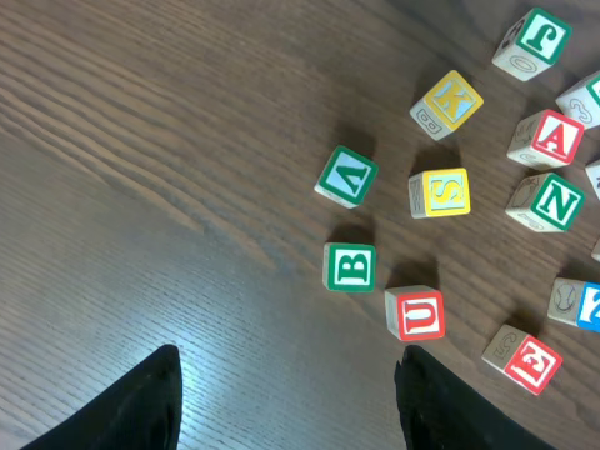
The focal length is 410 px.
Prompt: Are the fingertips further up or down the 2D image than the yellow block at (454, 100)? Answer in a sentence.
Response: In the 2D image, the fingertips appear further down.

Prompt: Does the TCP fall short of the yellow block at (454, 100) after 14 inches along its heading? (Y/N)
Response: N

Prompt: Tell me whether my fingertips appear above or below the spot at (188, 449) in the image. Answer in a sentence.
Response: The fingertips appear above the spot at (188, 449) in the image.

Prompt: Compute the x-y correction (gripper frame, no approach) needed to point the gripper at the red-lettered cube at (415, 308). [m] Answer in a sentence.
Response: The sideways and vertical offset from the gripper's axis to the red-lettered cube at (415, 308) is 0.083 meters right and 0.090 meters down.

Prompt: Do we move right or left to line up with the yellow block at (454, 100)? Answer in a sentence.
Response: To center on the yellow block at (454, 100), the arm must translate right.

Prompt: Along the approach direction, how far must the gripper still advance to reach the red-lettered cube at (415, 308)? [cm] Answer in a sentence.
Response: Only counting the approach direction, the red-lettered cube at (415, 308) is forward of the fingertip plane by 14.0 centimeters.

